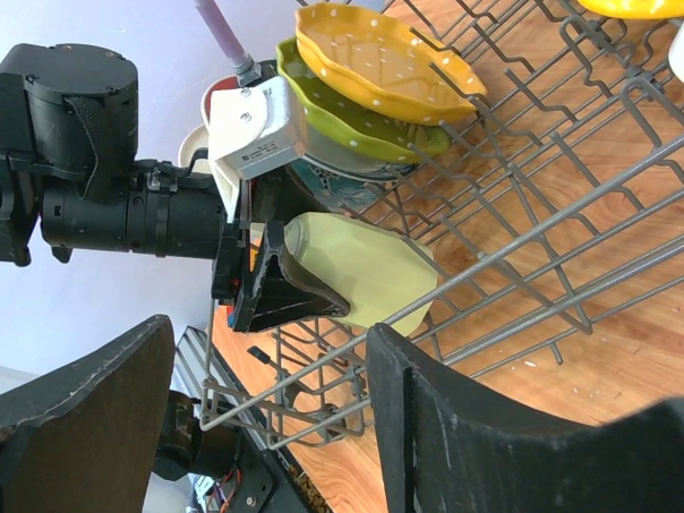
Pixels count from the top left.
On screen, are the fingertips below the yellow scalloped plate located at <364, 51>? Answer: Yes.
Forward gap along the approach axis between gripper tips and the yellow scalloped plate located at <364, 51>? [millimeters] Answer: 373 mm.
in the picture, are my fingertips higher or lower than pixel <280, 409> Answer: Higher.
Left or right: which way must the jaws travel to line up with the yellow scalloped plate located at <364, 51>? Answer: Right.
